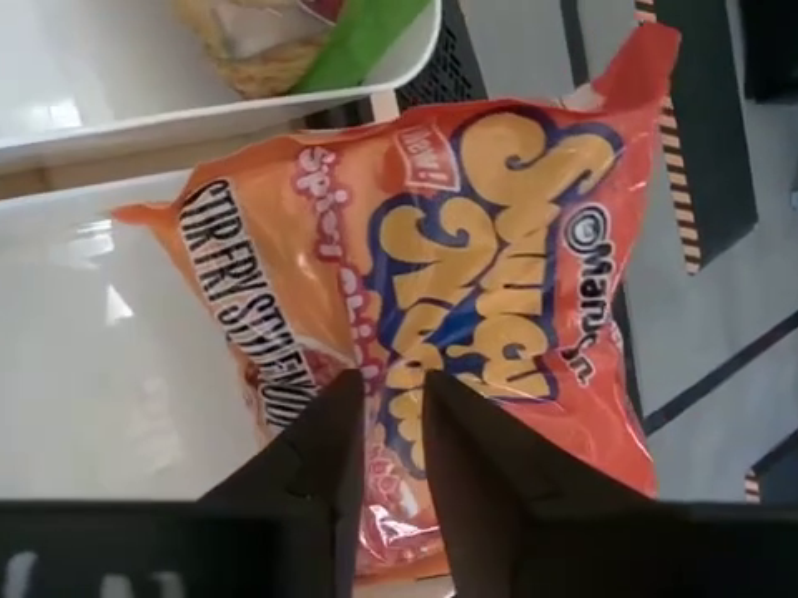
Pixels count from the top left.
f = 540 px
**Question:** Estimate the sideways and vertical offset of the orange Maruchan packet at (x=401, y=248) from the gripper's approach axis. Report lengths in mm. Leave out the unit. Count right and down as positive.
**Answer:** [2, -26]

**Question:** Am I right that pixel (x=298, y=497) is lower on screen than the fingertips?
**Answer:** yes

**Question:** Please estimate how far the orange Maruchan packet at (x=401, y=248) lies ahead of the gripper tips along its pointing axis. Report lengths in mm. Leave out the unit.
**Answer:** 17

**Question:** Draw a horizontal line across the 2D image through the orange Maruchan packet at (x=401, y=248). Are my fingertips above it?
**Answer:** no

